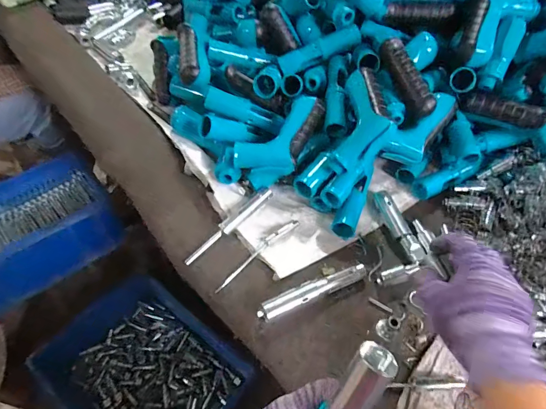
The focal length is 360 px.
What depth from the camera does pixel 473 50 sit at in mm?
434

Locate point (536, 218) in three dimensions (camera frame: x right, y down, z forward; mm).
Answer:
(325, 17, 427)

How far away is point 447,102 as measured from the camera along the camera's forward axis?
1.524 ft

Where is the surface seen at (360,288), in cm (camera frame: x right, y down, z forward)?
(10.2, 9.7, 40.8)

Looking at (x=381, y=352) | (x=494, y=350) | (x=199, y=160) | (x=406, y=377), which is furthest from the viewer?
(x=199, y=160)

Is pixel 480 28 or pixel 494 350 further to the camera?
pixel 480 28

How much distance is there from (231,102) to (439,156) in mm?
306

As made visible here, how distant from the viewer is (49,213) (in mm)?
851

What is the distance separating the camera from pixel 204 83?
1.675ft

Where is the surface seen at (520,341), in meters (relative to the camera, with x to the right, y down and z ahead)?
(0.186, 0.103, 0.261)

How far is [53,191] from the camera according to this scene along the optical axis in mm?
852

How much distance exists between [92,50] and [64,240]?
1.182ft

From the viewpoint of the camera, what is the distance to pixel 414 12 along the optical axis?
19.60 inches

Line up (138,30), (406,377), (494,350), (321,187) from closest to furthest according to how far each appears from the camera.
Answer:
(494,350) < (406,377) < (321,187) < (138,30)

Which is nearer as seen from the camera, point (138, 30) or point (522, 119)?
point (522, 119)

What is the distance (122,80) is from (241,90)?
23.4 cm

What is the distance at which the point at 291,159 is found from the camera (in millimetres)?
436

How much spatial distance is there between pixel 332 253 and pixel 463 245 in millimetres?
162

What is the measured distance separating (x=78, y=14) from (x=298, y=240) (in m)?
0.677

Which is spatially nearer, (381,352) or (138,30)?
(381,352)

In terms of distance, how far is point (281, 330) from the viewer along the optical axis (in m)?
0.380

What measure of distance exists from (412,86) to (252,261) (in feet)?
0.953

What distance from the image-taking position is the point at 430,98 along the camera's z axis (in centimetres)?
43.9
